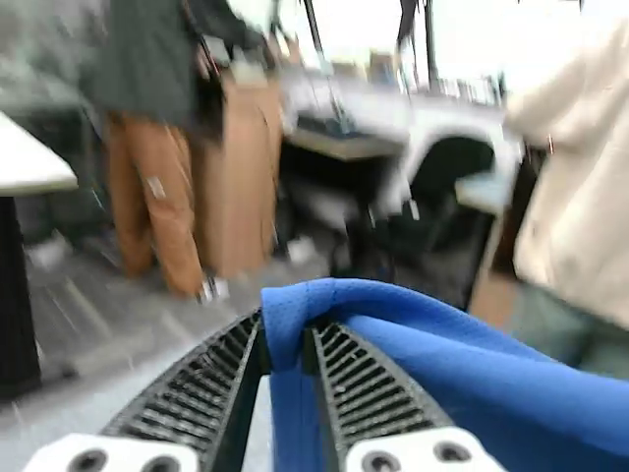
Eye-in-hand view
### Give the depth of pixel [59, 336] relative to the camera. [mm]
approximately 1610 mm

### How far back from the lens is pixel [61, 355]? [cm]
approximately 153.1 cm

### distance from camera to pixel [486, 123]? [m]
approximately 1.791 m

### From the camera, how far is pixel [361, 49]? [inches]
approximately 84.3 in

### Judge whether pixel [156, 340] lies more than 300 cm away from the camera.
no

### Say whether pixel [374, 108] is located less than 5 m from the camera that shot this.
yes

